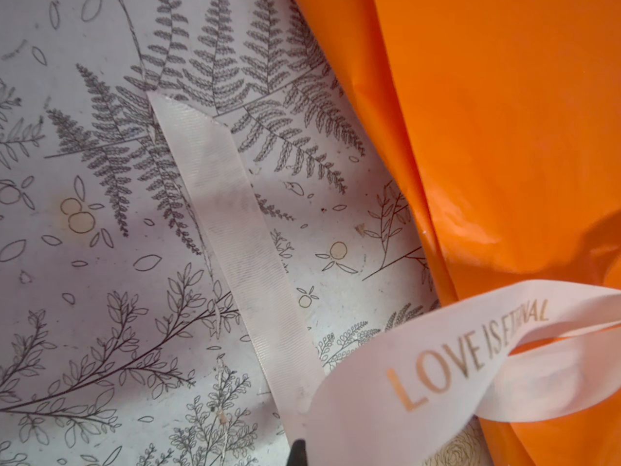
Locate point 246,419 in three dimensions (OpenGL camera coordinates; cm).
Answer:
(-2.9, -7.8, -13.9)

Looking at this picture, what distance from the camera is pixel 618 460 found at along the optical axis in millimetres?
168

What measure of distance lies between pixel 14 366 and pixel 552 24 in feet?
0.825

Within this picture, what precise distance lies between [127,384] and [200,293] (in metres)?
0.044

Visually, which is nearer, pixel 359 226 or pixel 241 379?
pixel 241 379

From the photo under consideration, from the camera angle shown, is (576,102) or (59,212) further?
(576,102)

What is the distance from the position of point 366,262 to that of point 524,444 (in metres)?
0.114

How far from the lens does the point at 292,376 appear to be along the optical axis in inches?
5.75

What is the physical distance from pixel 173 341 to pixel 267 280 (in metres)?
0.046

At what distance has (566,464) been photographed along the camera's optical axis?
0.511 ft

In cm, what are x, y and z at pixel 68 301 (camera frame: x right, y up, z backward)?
(-9.3, -2.5, -12.4)

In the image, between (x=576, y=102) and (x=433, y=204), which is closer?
(x=433, y=204)

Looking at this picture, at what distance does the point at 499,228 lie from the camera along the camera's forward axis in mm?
137

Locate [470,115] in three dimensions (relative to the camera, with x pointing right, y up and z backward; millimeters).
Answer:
(64, 43, -136)

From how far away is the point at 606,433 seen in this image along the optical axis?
0.545 feet

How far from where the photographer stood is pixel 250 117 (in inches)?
5.82

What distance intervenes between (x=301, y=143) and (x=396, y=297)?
8.4cm

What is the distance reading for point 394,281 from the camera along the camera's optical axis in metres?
0.163

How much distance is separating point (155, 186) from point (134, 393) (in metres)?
0.079

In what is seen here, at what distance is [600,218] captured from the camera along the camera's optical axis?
0.156m

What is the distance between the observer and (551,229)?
147 millimetres
